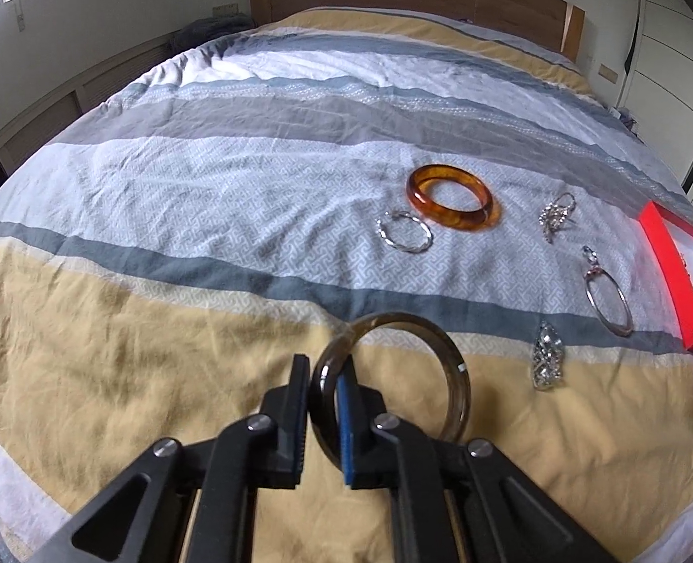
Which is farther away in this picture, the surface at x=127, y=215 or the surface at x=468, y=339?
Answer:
Probably the surface at x=127, y=215.
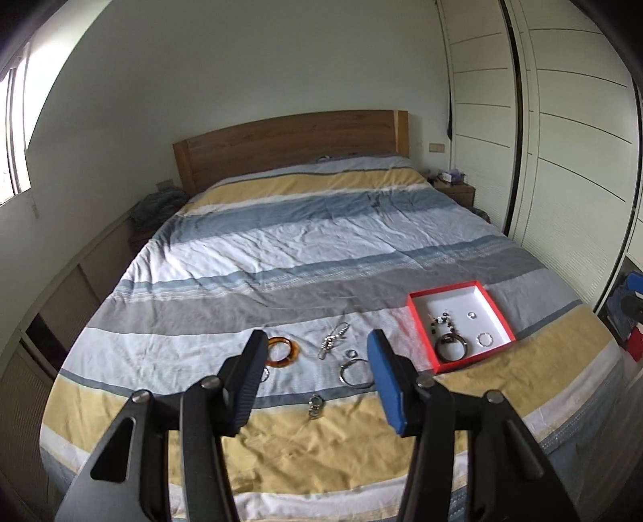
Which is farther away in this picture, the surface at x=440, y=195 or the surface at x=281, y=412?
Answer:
Probably the surface at x=440, y=195.
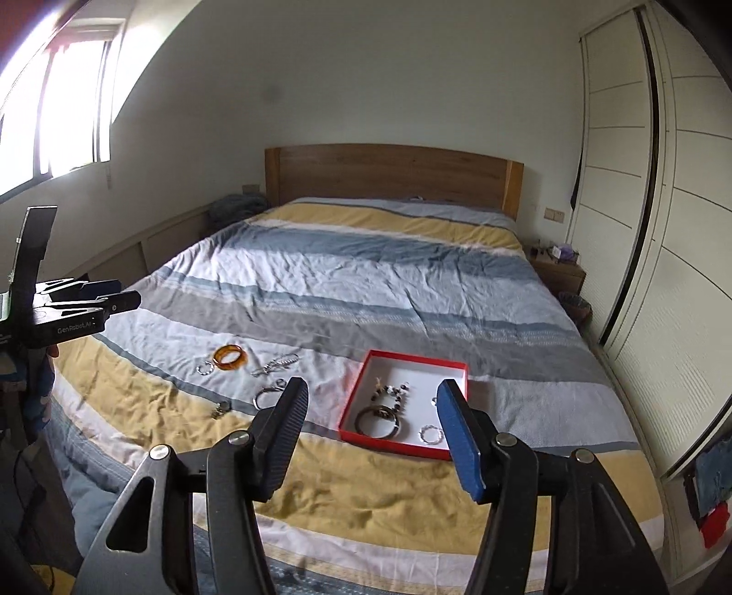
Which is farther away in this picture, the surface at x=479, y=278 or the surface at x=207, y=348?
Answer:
Probably the surface at x=479, y=278.
